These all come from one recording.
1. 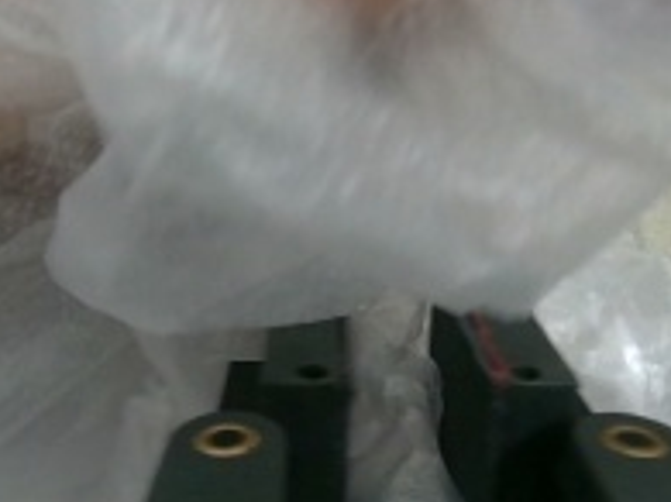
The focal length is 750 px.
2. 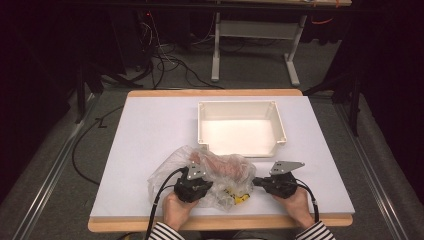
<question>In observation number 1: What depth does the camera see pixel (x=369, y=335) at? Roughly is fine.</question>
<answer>5 in</answer>
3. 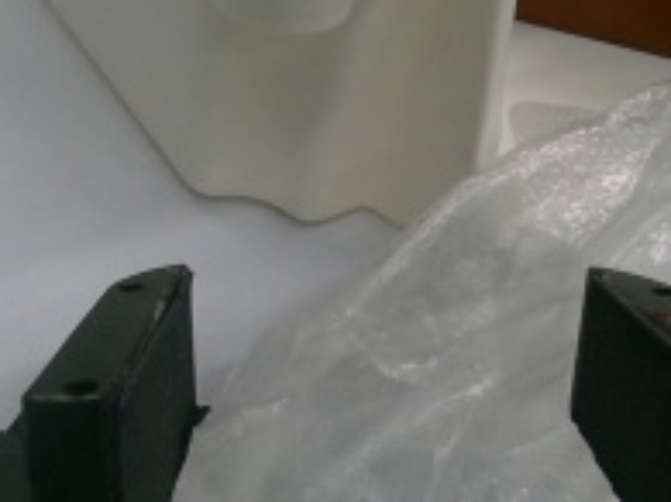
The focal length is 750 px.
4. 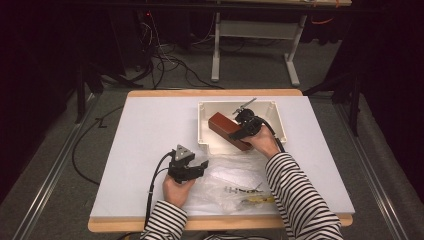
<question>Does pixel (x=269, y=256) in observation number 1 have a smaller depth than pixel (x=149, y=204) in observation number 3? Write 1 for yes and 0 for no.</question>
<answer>1</answer>
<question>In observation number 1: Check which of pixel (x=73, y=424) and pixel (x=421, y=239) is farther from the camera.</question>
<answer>pixel (x=73, y=424)</answer>
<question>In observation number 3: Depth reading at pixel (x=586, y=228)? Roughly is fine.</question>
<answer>6 in</answer>
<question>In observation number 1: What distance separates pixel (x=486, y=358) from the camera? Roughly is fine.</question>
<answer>3 in</answer>
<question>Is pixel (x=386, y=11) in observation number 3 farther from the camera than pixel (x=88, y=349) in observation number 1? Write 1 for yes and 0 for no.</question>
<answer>0</answer>
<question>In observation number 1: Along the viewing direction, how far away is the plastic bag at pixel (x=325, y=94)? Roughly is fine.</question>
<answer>4 in</answer>
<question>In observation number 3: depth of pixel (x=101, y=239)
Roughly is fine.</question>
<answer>5 in</answer>
